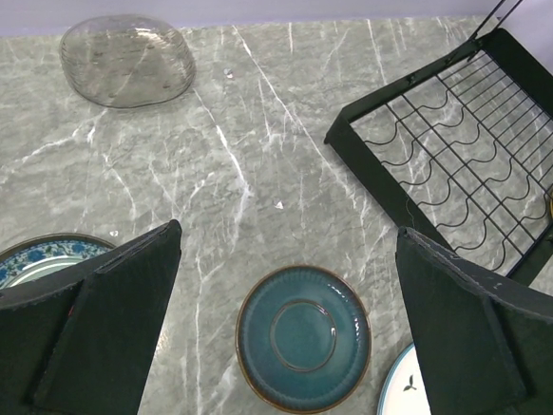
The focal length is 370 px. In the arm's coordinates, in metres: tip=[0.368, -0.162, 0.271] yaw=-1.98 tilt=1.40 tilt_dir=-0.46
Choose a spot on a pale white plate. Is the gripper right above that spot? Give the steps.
Pale white plate: at (404, 395)
Where the gripper would land: (222, 329)
Gap right in the picture ≈ 0.189 m
Gap up in the picture ≈ -0.056 m
Picture right, in the arm's axes = (cos(yaw), sin(yaw)) = (cos(-1.98), sin(-1.98)) = (-0.398, -0.917)
Picture up, in the arm's axes = (-sin(yaw), cos(yaw)) = (0.917, -0.398)
Move = gap right * picture right + gap up * picture up = 0.189 * (-0.398, -0.917) + (-0.056) * (0.917, -0.398) = (-0.127, -0.151) m
Target = tip + move = (0.368, -0.162) + (-0.127, -0.151) = (0.241, -0.313) m
Length of the move = sqrt((-0.127)^2 + (-0.151)^2) = 0.197 m
Lined up (within 0.02 m)? 0.197 >= 0.02, so no
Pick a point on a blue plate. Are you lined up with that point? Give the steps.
Blue plate: at (302, 327)
Where the gripper would land: (222, 329)
Gap right in the picture ≈ 0.081 m
Gap up in the picture ≈ 0.007 m
Picture right, in the arm's axes = (cos(yaw), sin(yaw)) = (cos(-1.98), sin(-1.98)) = (-0.398, -0.917)
Picture up, in the arm's axes = (-sin(yaw), cos(yaw)) = (0.917, -0.398)
Move = gap right * picture right + gap up * picture up = 0.081 * (-0.398, -0.917) + 0.007 * (0.917, -0.398) = (-0.026, -0.077) m
Target = tip + move = (0.368, -0.162) + (-0.026, -0.077) = (0.342, -0.239) m
Length of the move = sqrt((-0.026)^2 + (-0.077)^2) = 0.081 m
Lined up (within 0.02 m)? 0.081 >= 0.02, so no
